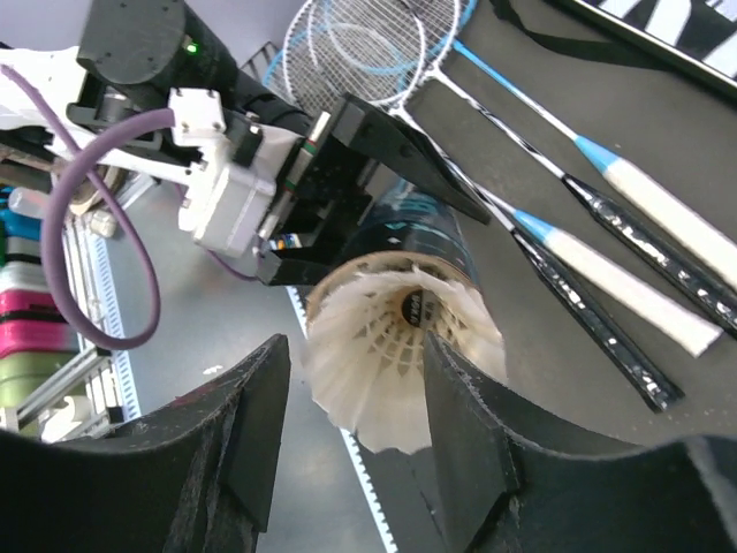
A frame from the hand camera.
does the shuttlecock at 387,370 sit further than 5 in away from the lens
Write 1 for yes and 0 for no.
1
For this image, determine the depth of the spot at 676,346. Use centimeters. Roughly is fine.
40
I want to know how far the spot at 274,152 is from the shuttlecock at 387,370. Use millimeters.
128
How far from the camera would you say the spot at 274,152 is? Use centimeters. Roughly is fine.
23
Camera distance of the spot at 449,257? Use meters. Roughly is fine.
0.16
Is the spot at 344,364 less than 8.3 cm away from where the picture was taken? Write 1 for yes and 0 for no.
0
